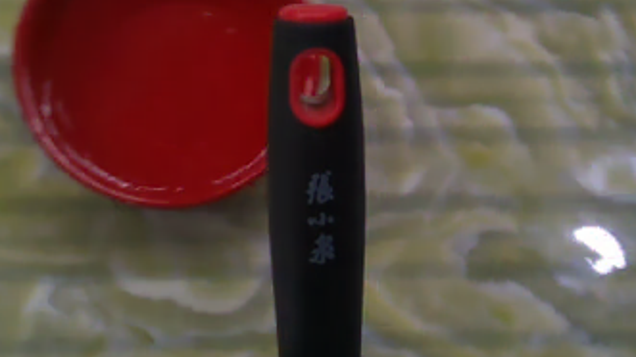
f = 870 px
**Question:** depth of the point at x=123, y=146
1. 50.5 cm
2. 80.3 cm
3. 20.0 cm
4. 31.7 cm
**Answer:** 1. 50.5 cm

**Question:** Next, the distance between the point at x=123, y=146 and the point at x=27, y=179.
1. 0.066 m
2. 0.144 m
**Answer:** 1. 0.066 m

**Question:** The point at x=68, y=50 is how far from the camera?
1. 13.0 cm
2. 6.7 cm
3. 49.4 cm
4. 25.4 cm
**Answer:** 3. 49.4 cm

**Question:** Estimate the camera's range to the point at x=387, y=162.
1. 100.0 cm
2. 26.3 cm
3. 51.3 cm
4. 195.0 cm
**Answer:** 3. 51.3 cm

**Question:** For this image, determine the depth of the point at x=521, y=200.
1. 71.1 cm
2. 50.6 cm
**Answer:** 2. 50.6 cm

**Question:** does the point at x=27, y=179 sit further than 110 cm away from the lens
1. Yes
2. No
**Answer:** 2. No

